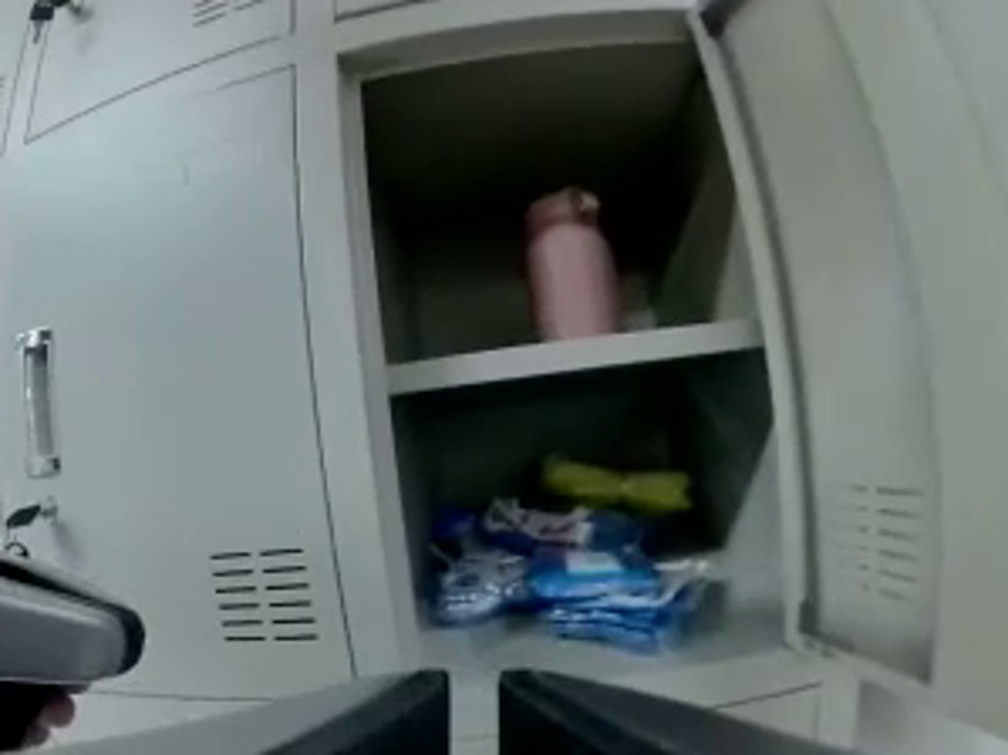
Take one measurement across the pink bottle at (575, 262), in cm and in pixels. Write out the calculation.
Real size ≈ 7.3 cm
Edge pixels: (526, 270), (613, 257)
Size in pixels = √((613 − 526)² + (270 − 257)²) = 88 px
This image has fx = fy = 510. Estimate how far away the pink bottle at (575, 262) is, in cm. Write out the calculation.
Depth = focal length × real size / size in pixels = 510 × 7.3 / 88 = 42.3 cm
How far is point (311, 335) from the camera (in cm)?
29.8
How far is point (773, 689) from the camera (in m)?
0.275
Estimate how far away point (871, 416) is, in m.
0.224
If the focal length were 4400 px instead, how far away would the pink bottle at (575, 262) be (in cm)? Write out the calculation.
Depth = focal length × real size / size in pixels = 4400 × 7.3 / 88 = 365.0 cm
